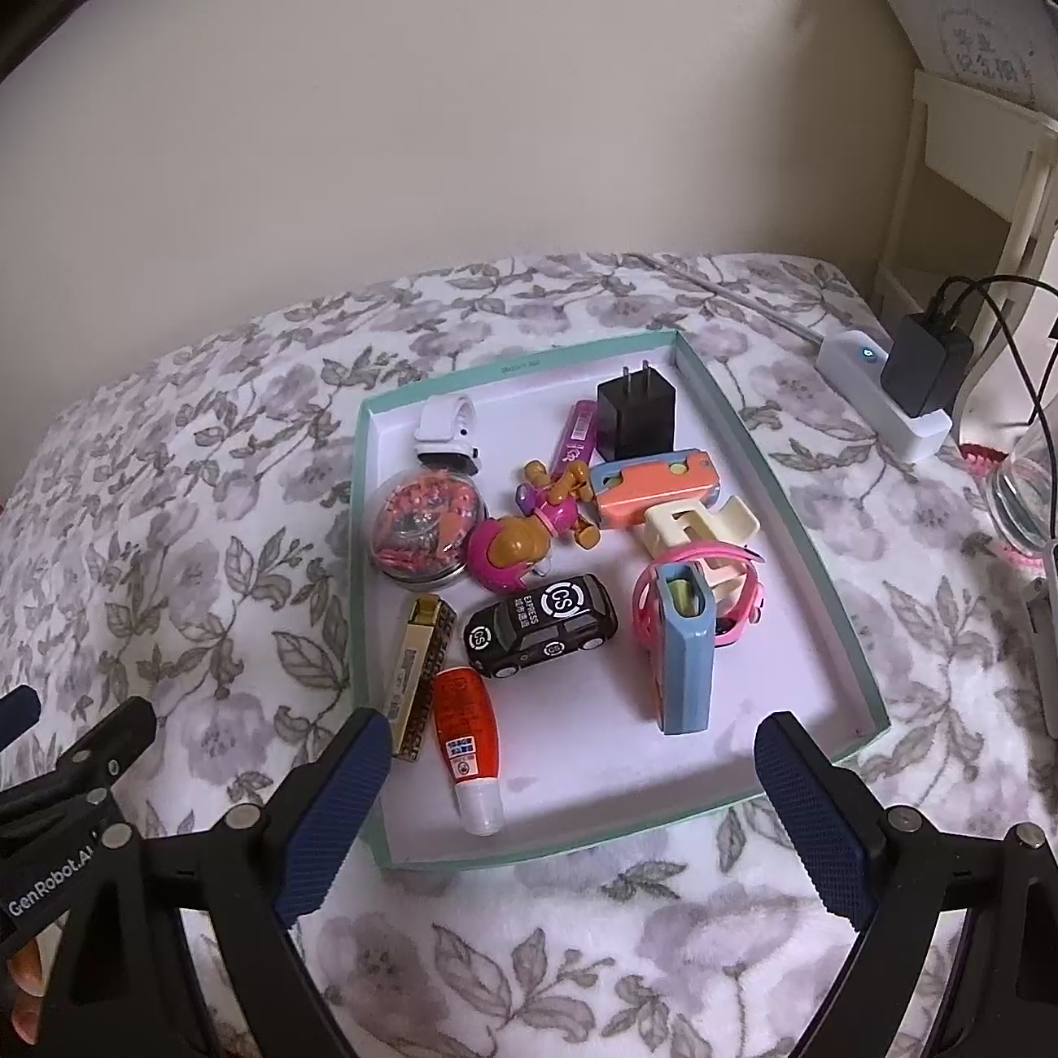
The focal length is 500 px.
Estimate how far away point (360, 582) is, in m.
0.256
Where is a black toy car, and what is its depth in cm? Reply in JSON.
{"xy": [566, 615], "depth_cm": 22.2}
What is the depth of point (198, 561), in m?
0.302
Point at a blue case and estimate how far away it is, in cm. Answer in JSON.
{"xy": [688, 637], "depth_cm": 16.9}
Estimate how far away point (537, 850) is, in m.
0.185
